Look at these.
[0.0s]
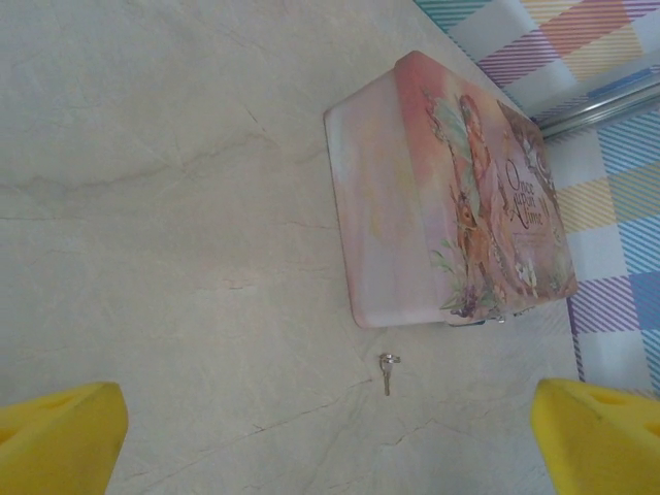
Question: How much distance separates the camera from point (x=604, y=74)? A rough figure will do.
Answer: 25 inches

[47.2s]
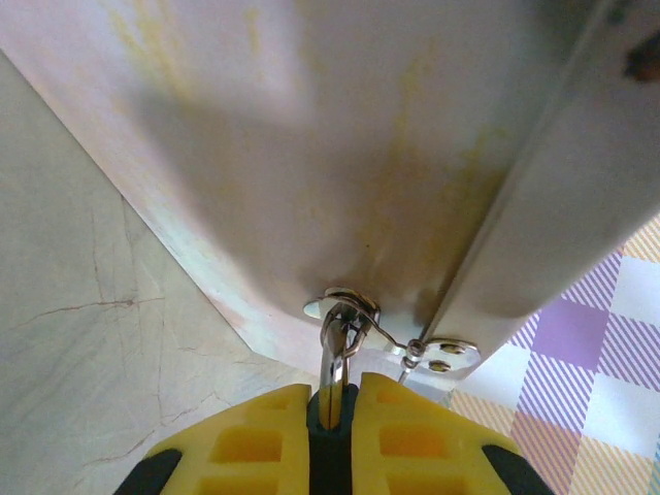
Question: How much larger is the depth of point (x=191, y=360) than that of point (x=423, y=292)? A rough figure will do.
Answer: 2 inches

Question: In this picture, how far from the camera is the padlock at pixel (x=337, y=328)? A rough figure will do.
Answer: 3 inches

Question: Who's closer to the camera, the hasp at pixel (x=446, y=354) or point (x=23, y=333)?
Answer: point (x=23, y=333)

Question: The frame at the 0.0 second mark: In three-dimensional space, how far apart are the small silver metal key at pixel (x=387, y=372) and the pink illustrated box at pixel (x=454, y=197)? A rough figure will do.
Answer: 6 inches

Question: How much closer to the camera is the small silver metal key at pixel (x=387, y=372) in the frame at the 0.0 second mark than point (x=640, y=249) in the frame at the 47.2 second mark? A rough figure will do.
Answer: 11 inches

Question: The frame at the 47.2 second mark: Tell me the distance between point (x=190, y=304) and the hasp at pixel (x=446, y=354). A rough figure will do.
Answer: 3 inches

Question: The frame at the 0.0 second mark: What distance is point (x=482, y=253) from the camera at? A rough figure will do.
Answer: 10 inches

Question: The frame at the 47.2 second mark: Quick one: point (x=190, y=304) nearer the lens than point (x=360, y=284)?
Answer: no

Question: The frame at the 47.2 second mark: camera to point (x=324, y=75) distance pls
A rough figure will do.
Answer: 2 inches

